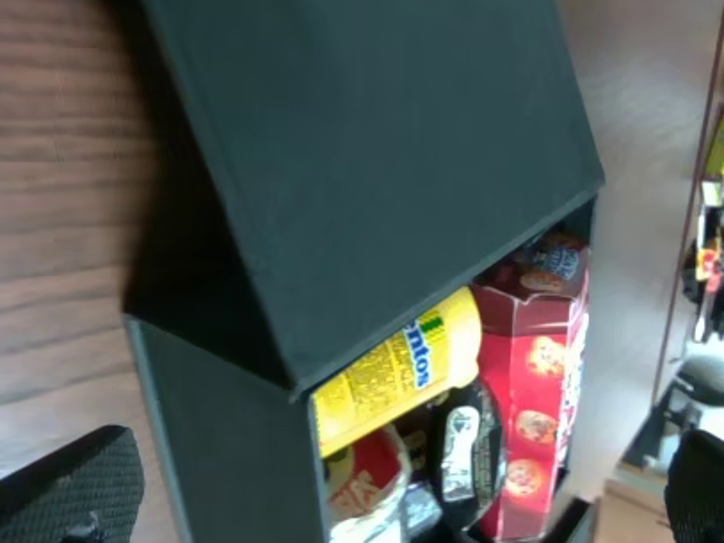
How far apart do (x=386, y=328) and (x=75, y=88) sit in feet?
0.357

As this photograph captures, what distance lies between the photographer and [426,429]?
9.79 inches

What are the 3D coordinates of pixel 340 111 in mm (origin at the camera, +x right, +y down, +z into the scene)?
(-6, -43, 155)

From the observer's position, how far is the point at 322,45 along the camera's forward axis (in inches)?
6.01

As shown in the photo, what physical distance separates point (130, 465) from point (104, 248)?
10.0 centimetres

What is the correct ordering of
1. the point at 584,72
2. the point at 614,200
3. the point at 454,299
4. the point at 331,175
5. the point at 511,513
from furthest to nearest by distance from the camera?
the point at 614,200, the point at 584,72, the point at 511,513, the point at 454,299, the point at 331,175

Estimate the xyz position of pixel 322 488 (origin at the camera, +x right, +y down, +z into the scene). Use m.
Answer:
(-0.010, 0.058, 0.158)

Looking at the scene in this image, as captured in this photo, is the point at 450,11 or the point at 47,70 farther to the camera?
the point at 450,11

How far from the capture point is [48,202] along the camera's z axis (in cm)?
16.5

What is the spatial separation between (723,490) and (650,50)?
586mm

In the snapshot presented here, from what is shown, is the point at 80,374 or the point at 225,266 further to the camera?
the point at 225,266

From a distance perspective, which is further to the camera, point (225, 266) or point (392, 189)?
point (225, 266)

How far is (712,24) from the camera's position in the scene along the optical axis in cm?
72.9

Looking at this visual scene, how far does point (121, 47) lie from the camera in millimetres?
169

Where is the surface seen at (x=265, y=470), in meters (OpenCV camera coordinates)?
(-0.028, 0.058, 0.173)

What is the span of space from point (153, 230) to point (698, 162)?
0.889 m

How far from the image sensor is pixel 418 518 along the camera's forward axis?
0.280 m

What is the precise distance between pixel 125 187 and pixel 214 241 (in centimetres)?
3.8

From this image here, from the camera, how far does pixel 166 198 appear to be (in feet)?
0.628

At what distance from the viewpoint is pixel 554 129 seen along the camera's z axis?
9.35 inches

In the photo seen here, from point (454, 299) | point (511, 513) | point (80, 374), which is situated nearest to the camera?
point (80, 374)

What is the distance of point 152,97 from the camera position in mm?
180
